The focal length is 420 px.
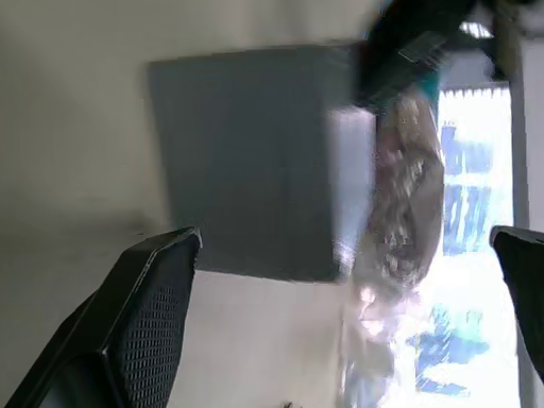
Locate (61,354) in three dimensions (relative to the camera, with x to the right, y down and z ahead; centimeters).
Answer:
(-3.0, 2.1, 5.8)

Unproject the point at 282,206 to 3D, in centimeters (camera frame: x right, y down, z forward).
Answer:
(0.3, 0.1, 11.7)

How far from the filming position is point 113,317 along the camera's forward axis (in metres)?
0.063

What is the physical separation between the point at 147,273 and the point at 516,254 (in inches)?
3.12

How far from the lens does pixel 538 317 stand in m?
0.081

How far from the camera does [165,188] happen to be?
0.124 metres

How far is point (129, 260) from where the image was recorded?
77 mm

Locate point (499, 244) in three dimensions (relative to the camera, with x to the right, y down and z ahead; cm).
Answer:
(5.6, 1.0, 10.1)

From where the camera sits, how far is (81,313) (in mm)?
67

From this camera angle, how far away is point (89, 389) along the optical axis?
6.0 cm

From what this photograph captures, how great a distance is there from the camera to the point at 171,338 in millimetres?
81

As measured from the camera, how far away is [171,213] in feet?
0.416

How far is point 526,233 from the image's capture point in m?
0.095
